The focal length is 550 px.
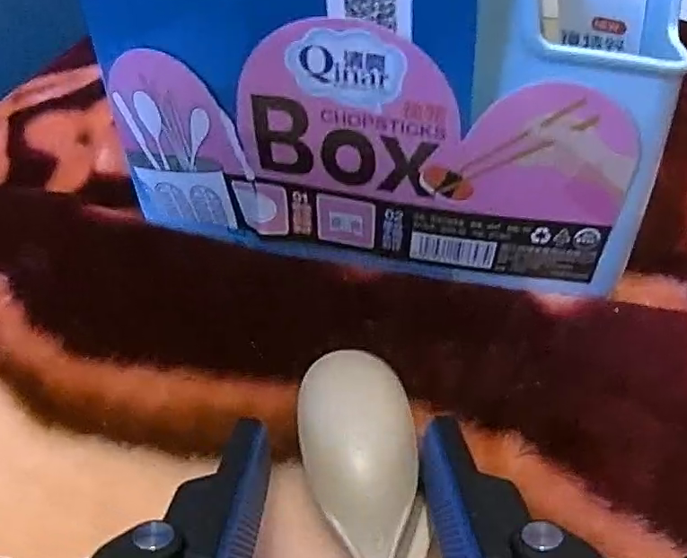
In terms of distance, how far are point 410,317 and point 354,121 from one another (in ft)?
0.20

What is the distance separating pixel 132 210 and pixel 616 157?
0.625ft

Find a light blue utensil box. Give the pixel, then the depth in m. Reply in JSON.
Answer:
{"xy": [386, 74], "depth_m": 0.130}

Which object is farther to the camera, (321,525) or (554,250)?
(554,250)

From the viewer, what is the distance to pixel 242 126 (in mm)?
154

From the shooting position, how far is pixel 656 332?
15.2 cm

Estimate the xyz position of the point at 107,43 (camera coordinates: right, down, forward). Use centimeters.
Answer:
(-7.5, -7.6, 15.3)

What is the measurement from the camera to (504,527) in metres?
0.08

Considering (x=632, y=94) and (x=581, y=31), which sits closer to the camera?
(x=632, y=94)

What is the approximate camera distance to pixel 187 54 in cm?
14.4

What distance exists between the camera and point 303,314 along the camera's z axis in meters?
0.17

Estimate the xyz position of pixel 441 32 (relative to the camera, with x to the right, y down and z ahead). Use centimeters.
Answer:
(2.3, -5.8, 11.8)

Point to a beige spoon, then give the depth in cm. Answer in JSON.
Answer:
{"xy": [361, 441], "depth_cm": 11.8}

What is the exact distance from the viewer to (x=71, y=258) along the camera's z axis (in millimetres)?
191

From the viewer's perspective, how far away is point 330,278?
0.577ft

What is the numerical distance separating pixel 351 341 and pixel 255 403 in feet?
0.11

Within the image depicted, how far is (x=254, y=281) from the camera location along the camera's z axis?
0.581 ft

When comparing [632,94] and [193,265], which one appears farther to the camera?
[193,265]

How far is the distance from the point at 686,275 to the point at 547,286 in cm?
7.4
